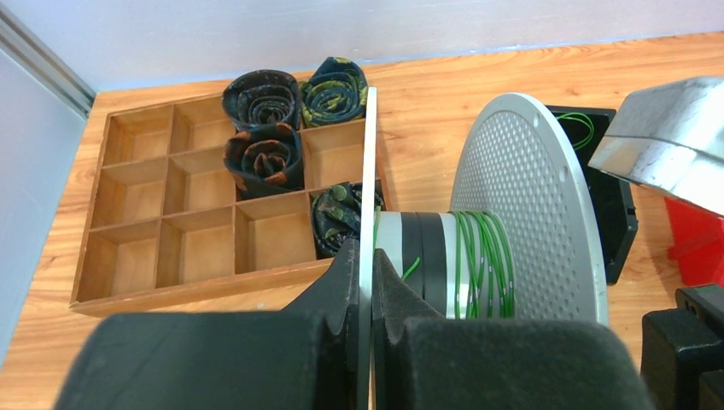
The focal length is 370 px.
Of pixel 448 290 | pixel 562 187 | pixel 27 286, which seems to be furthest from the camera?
pixel 27 286

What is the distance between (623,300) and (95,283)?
57.1 cm

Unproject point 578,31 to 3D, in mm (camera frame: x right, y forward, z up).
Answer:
(302, 524, 255)

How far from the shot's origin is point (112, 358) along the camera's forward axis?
0.103 feet

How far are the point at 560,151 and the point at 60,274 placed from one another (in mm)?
551

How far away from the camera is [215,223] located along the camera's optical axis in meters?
0.44

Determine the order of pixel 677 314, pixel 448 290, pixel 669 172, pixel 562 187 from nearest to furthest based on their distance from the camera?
pixel 669 172 → pixel 677 314 → pixel 562 187 → pixel 448 290

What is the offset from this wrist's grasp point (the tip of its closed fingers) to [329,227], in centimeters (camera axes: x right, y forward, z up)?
(-3.8, 22.0, 0.0)

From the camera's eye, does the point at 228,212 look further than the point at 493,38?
No

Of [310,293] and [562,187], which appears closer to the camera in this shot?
[310,293]

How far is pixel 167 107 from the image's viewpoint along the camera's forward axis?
19.27 inches

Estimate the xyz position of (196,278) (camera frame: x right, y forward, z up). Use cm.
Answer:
(-19.8, 42.4, -8.0)

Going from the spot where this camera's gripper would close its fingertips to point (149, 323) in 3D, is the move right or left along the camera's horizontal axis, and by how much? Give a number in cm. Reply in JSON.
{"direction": "left", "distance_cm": 1.9}

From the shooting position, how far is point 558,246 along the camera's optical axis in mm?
119

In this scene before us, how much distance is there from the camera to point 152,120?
19.76 inches

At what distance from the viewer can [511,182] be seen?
0.517 ft

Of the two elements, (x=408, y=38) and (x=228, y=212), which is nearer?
(x=228, y=212)

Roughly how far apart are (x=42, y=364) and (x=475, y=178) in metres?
0.49

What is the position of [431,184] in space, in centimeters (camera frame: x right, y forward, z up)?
(7.8, 45.9, 3.1)

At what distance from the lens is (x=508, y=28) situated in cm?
51.5

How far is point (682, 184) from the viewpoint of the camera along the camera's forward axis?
0.239 ft

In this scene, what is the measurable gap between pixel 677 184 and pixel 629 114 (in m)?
0.03

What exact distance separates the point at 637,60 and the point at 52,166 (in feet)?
2.78

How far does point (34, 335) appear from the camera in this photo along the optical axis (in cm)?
41.1

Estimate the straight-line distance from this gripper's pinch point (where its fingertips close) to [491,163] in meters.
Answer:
0.08

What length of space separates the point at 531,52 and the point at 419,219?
1.600 ft

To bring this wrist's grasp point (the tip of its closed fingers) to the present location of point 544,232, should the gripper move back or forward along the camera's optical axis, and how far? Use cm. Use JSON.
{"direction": "back", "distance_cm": 2.0}
